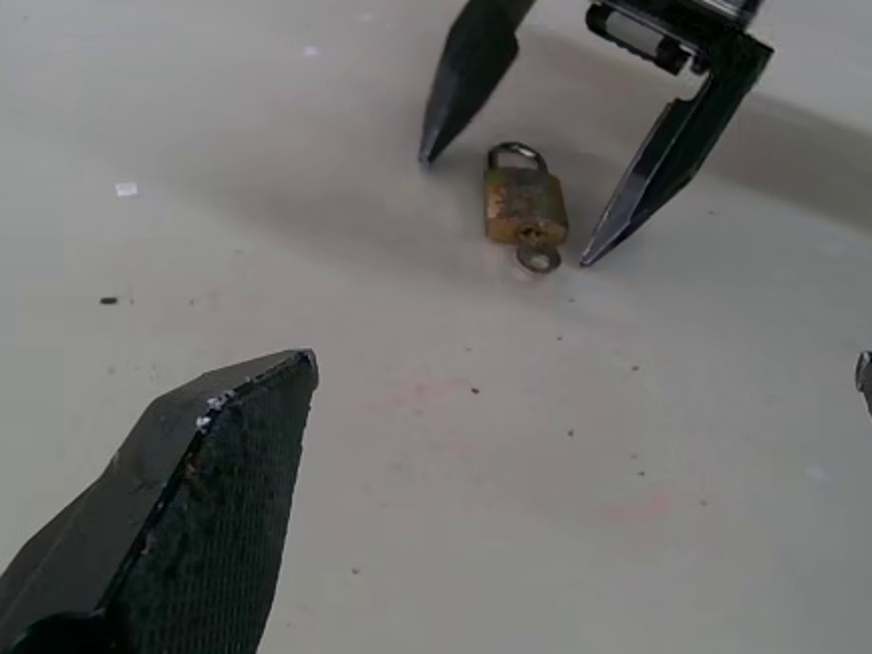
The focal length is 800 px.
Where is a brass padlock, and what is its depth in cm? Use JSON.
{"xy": [526, 214], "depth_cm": 22.7}
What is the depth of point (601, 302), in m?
0.221
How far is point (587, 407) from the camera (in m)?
0.196
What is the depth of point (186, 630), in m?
0.066
